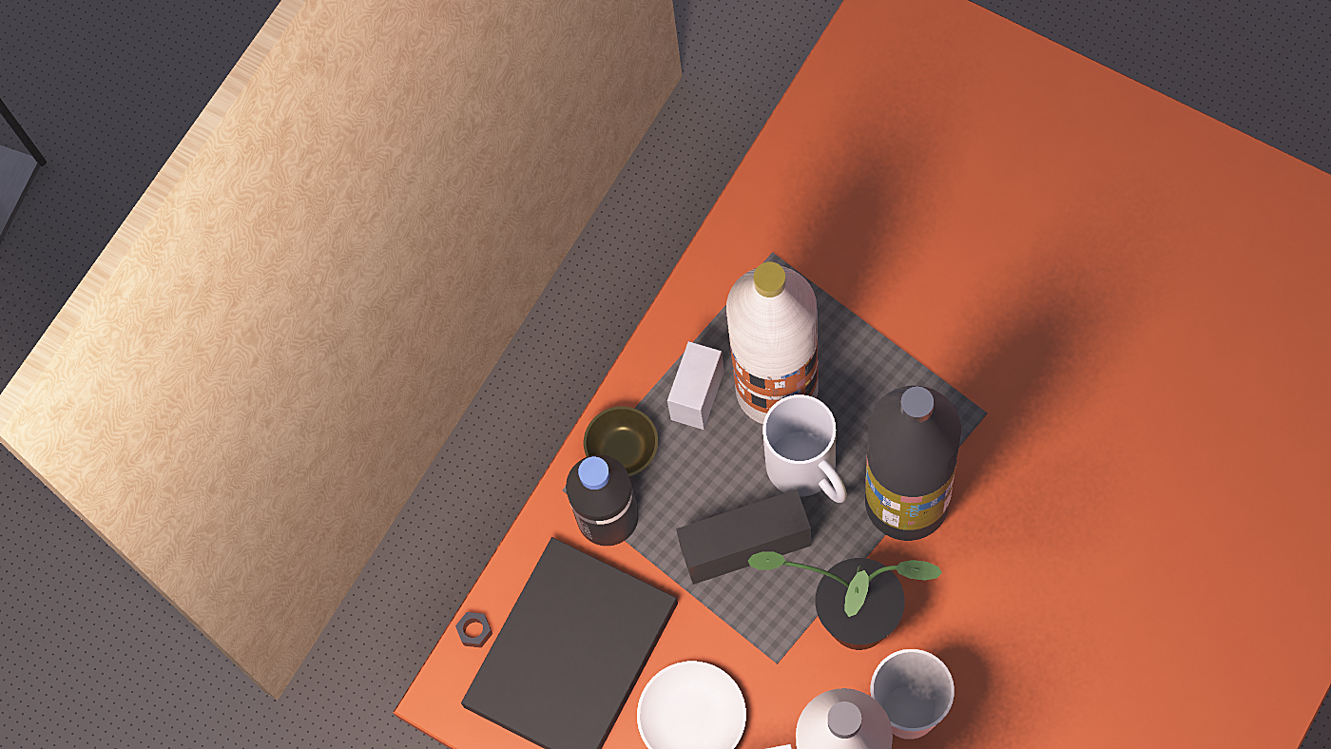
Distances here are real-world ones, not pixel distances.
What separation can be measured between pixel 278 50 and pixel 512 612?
633 mm

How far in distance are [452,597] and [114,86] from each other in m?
0.915

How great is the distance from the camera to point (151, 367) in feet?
7.366

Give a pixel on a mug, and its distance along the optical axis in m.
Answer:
(801, 448), 2.485 m

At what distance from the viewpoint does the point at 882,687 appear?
7.719ft

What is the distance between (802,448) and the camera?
8.154 feet

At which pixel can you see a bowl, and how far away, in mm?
[691, 708], 2401 mm

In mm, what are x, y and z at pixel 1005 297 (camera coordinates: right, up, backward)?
(364, 82, -2534)

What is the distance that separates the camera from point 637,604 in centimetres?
242.0

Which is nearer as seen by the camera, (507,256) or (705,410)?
(705,410)

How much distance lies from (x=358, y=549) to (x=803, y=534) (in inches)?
33.51

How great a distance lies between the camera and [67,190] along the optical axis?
3332mm

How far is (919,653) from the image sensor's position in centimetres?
230.8

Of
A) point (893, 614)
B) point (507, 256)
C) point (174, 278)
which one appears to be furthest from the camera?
point (507, 256)

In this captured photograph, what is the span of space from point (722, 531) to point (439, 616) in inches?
31.10

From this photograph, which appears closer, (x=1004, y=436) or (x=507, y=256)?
(x=1004, y=436)

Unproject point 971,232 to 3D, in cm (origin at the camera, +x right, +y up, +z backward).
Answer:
(33.1, 15.4, -256.3)

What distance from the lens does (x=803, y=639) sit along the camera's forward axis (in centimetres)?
242.2

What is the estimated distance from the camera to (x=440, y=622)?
10.114 feet
